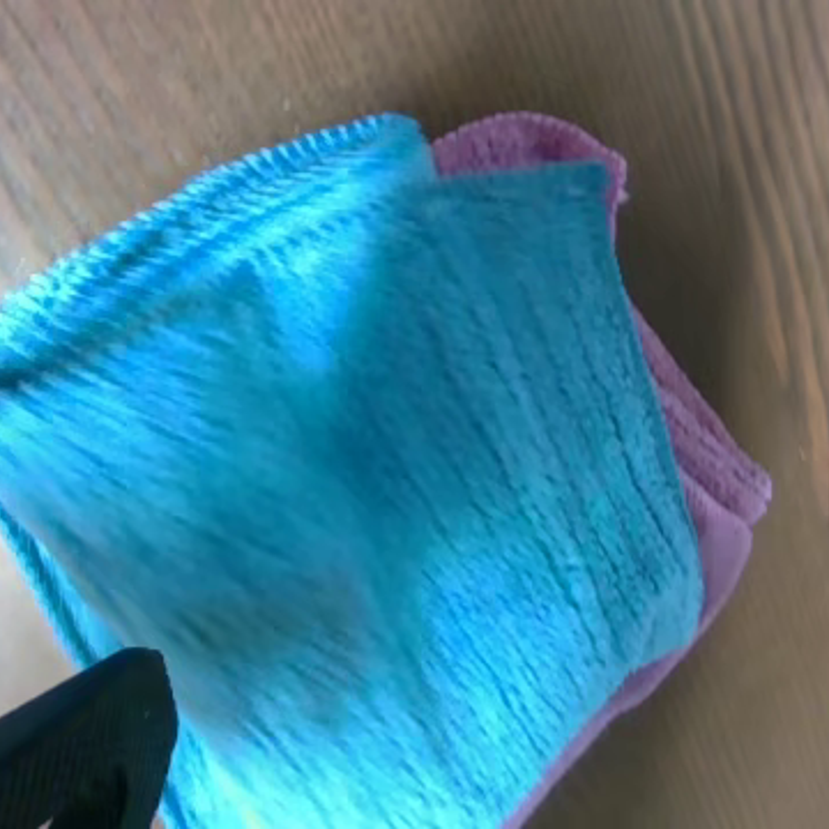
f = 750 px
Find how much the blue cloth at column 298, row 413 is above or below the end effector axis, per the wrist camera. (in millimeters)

12 mm up

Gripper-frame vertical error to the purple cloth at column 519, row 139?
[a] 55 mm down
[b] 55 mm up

b

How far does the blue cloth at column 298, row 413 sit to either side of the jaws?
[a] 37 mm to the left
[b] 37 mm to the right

a

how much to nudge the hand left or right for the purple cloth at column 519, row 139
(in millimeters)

4 mm to the right

